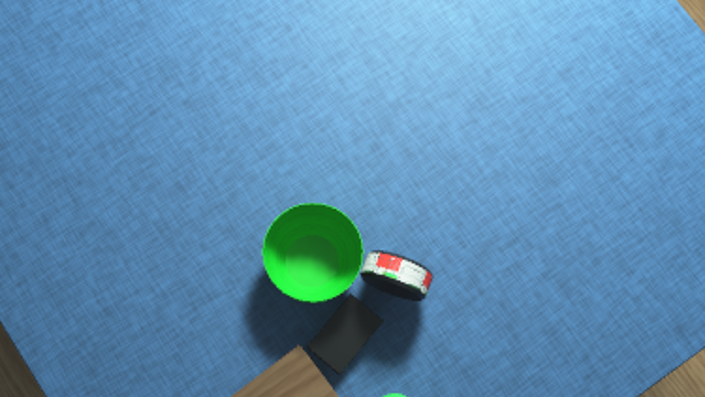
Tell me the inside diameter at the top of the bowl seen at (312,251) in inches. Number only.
5

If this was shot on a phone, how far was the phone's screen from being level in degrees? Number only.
16

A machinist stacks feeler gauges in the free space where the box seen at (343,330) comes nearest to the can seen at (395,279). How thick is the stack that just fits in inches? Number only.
1

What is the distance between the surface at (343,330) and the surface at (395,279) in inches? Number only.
4

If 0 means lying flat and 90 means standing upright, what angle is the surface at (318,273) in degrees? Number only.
1

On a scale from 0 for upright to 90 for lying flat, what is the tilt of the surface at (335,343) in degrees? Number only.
90

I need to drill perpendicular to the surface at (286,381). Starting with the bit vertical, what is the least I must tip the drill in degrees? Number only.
0

